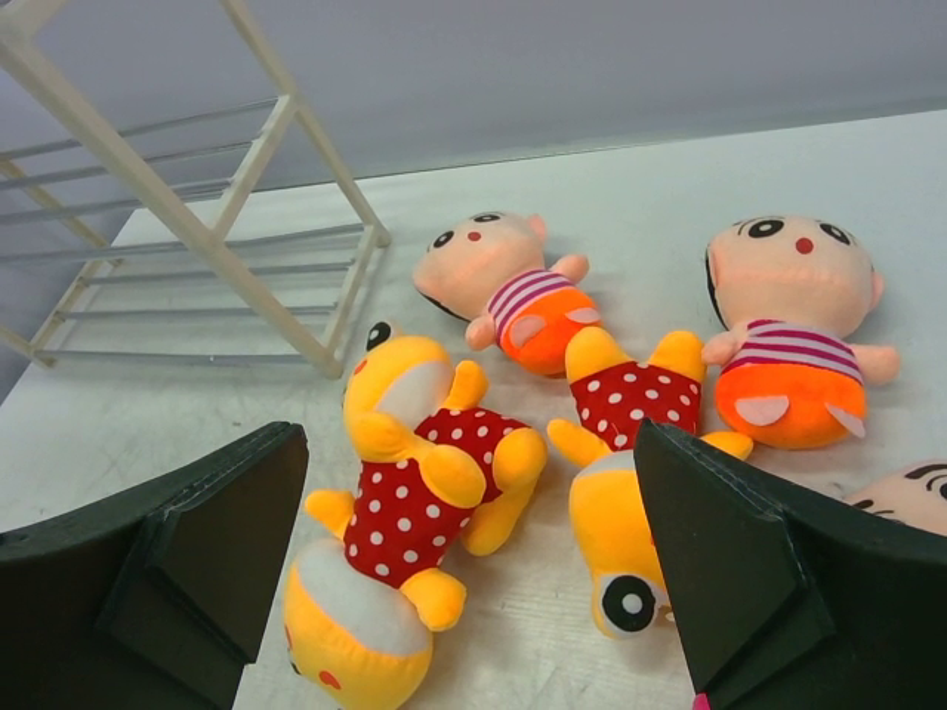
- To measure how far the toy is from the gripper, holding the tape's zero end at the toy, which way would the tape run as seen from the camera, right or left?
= left
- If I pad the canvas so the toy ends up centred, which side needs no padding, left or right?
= left
